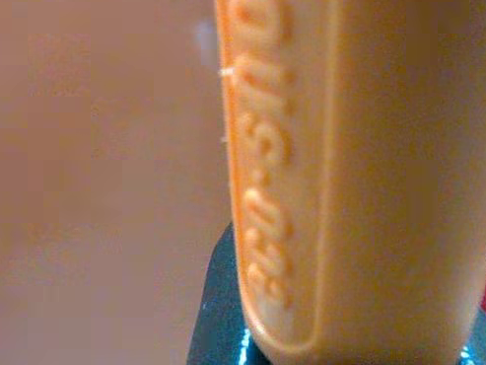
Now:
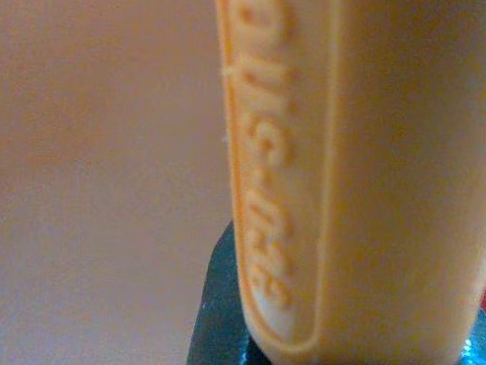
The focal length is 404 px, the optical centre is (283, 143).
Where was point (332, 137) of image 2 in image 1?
moved
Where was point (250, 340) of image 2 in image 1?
moved
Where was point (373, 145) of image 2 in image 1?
moved
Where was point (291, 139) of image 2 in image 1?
moved
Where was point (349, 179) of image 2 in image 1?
moved
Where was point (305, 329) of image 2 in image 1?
moved
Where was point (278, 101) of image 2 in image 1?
moved
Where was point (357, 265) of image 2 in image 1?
moved
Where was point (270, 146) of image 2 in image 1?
moved
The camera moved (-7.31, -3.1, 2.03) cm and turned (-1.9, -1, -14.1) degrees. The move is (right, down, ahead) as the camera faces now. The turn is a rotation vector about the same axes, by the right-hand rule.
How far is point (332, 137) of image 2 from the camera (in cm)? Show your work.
Match in image 1: it moved, so can't triangulate
Estimated depth ≈ 5.2 cm
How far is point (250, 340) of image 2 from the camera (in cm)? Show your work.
Match in image 1: it moved, so can't triangulate
Estimated depth ≈ 7.1 cm
